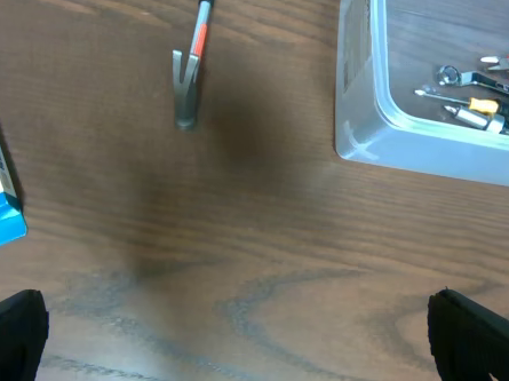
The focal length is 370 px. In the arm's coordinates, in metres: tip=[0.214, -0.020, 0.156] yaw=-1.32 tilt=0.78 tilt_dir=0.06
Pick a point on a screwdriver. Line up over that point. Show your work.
Screwdriver: at (503, 125)
Spot straight below the gripper: (204, 296)
Offset right in the image ≈ 0.244 m
Offset up in the image ≈ 0.138 m
Image right, in the arm's axes = (cos(yaw), sin(yaw)) = (cos(-1.32), sin(-1.32)) = (0.248, -0.969)
Image up, in the arm's axes = (-sin(yaw), cos(yaw)) = (0.969, 0.248)
Move = offset right × image right + offset up × image up = 0.244 × (0.248, -0.969) + 0.138 × (0.969, 0.248) = (0.194, -0.202) m
Goal = tip + move = (0.214, -0.020) + (0.194, -0.202) = (0.408, -0.222) m
Length of the move = √(0.194² + (-0.202)²) = 0.280 m
Already lined up (within 0.02 m)? 0.280 ≥ 0.02, so no
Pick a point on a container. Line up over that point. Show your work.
Container: at (429, 18)
Spot straight below the gripper: (204, 296)
Offset right in the image ≈ 0.203 m
Offset up in the image ≈ 0.253 m
Image right, in the arm's axes = (cos(yaw), sin(yaw)) = (cos(-1.32), sin(-1.32)) = (0.248, -0.969)
Image up, in the arm's axes = (-sin(yaw), cos(yaw)) = (0.969, 0.248)
Move = offset right × image right + offset up × image up = 0.203 × (0.248, -0.969) + 0.253 × (0.969, 0.248) = (0.296, -0.134) m
Goal = tip + move = (0.214, -0.020) + (0.296, -0.134) = (0.510, -0.154) m
Length of the move = √(0.296² + (-0.134)²) = 0.325 m
Already lined up (within 0.02 m)? 0.325 ≥ 0.02, so no
